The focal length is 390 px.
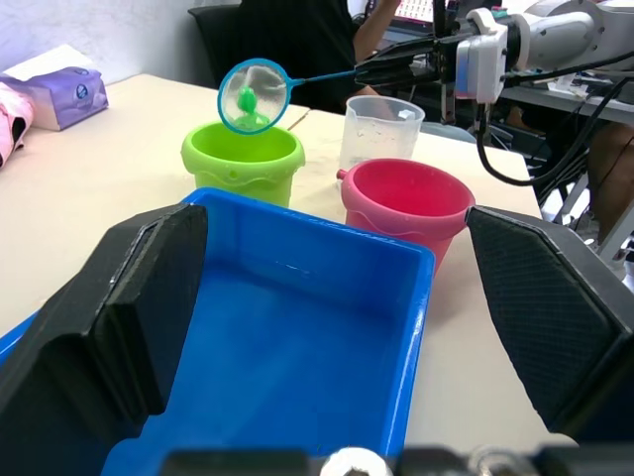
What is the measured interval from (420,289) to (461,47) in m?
0.19

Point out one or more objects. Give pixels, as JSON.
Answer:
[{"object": "clear cup", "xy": [382, 128]}]

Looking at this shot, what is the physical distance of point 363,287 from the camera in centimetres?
29.0

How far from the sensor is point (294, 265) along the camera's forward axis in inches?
11.94

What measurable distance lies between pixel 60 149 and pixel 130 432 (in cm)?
55.6

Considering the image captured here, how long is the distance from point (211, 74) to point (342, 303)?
90.7 cm

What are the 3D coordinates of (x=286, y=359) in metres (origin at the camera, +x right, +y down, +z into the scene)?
(-0.020, 0.081, 0.258)

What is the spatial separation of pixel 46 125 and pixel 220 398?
0.52m

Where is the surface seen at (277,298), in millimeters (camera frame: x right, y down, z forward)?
(-31, 48, 304)

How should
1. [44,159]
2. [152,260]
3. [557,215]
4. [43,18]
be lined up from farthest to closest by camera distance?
[557,215] → [43,18] → [44,159] → [152,260]

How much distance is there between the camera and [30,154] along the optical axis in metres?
0.49

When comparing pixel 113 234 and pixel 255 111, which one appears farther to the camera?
pixel 255 111

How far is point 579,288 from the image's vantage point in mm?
61

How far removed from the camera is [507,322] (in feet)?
0.27

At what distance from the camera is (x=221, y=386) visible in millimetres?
237

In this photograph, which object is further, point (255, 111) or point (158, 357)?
point (255, 111)

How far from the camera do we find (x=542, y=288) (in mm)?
69

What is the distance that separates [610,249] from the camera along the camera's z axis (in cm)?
118.7
